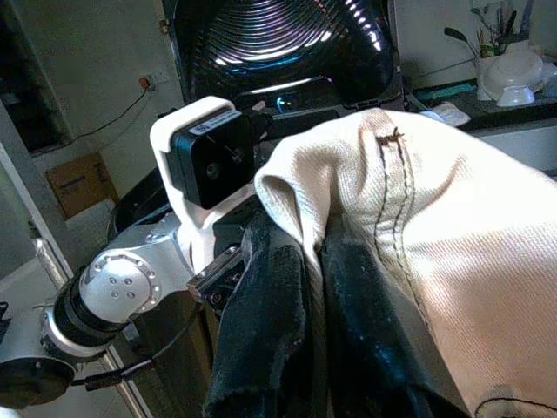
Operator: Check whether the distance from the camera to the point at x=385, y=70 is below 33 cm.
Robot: No
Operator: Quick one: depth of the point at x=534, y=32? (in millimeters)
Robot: It's roughly 1167 mm from the lens.
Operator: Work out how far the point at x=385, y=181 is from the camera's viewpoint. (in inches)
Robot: I'd estimate 3.6 in.
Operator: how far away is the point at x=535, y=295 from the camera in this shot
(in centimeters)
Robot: That's 8.8 cm.
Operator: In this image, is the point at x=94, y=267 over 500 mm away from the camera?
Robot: No
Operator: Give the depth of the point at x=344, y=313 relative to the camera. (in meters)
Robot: Somewhere near 0.061 m.
